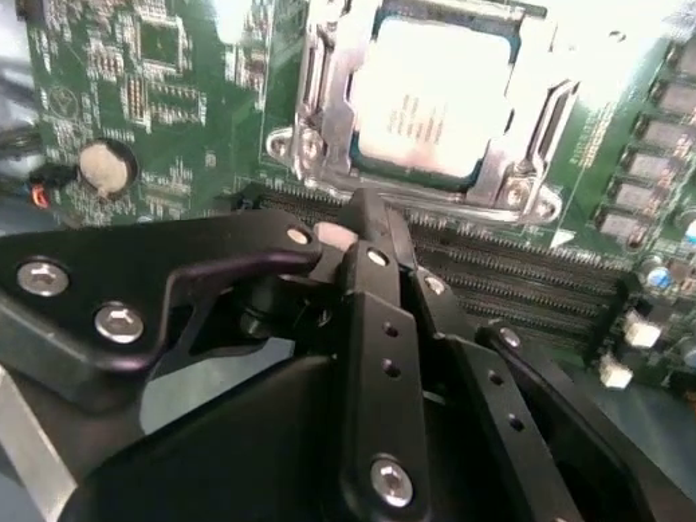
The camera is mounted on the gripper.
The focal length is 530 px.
> I'd like to know the distance between point <664, 297> and point <640, 228>. Measure in cm. Just the number.
2.7
> Distance from point <288, 513> to point <40, 278>, in cm? Just the number.
4.5
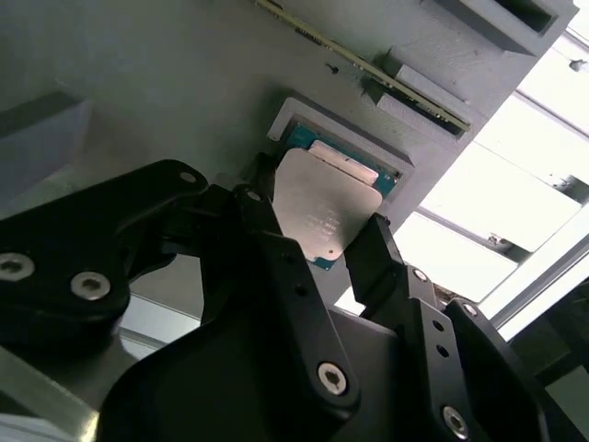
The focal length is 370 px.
> I'd like to know the distance between point <213, 347> and point <461, 348>. Measure in cm. Just the number.
7.6
> Distance from point <176, 371> to point <451, 133>, in cm? Just the number.
11.1
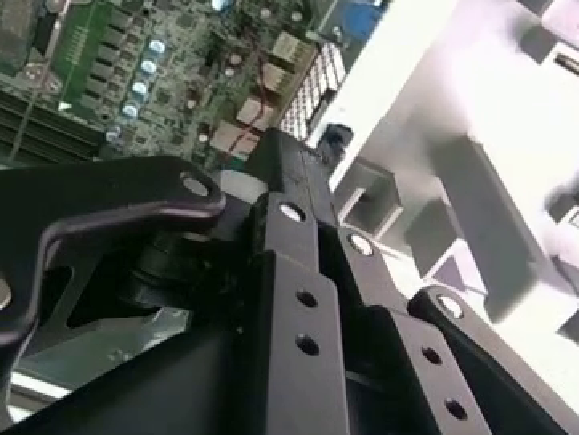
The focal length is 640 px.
> I'd like to know the distance between point <262, 329> and point <453, 371>. Measure in cm. Just the number.
3.2
> Distance from point <570, 262> to point <493, 143>, in cm? Just the number.
11.1
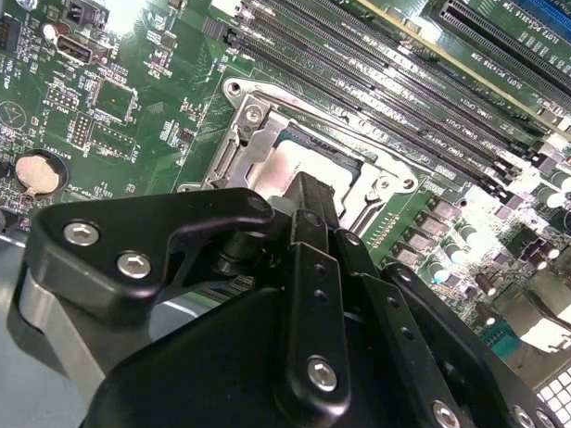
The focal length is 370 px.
> I'd like to know the distance between point <406, 75> and point <191, 96>. Measure in cm. Just the number.
9.5
> Distance from point <547, 124> to point <11, 275>, in cm? Just the number.
26.3
